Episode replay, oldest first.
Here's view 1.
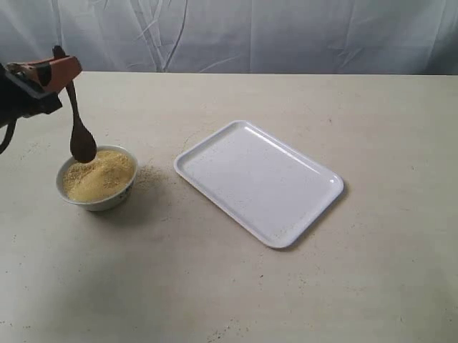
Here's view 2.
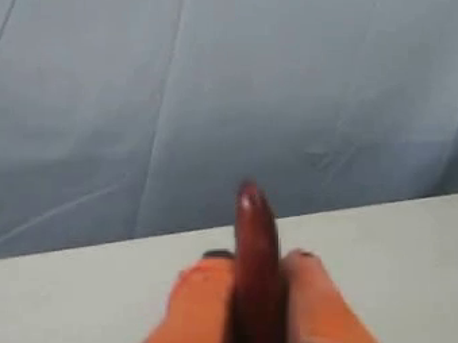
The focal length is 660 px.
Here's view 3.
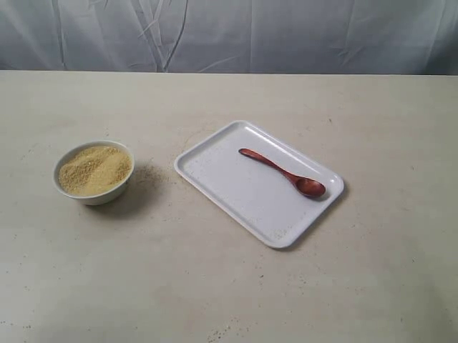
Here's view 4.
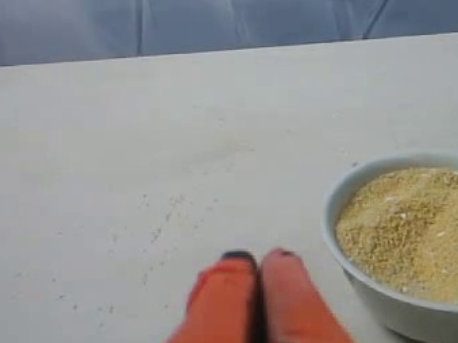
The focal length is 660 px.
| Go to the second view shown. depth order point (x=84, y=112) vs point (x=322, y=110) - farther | point (x=322, y=110) |
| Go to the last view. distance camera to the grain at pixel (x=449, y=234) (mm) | 353 |
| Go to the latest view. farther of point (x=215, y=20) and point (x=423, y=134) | point (x=215, y=20) |
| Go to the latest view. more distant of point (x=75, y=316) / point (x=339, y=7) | point (x=339, y=7) |
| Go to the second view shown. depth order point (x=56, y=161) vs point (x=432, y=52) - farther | point (x=432, y=52) |
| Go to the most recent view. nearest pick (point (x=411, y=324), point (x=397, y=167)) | point (x=411, y=324) |
